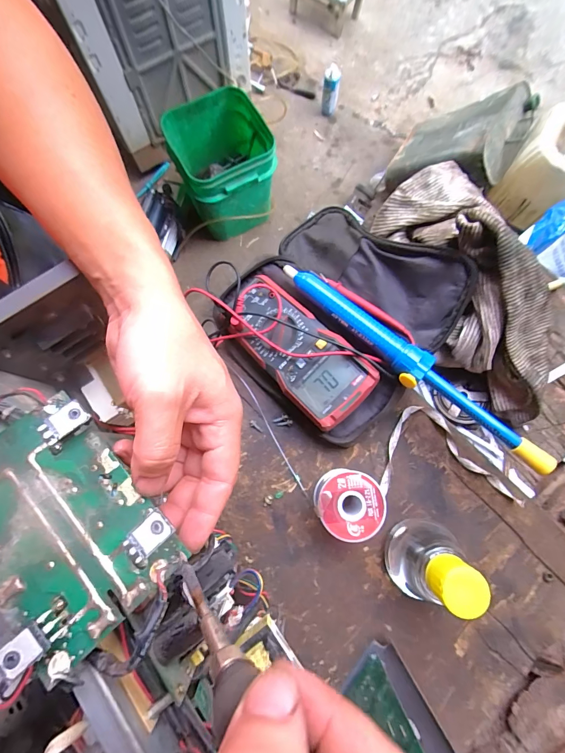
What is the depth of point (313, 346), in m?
0.370
